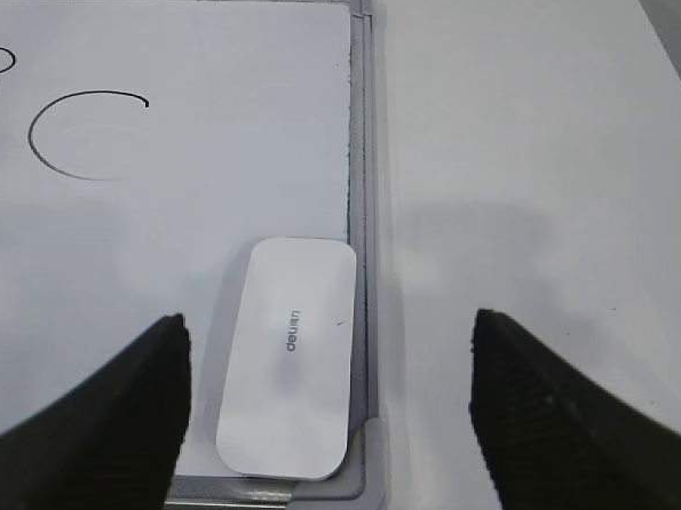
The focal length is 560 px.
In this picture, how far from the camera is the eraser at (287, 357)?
280 millimetres
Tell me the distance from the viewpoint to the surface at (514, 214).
373 millimetres
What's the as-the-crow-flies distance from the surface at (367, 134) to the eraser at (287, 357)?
196 millimetres
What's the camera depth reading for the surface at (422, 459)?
290 millimetres
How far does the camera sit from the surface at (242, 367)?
277 millimetres
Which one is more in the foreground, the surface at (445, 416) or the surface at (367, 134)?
the surface at (445, 416)
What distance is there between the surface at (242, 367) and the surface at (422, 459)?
102 millimetres
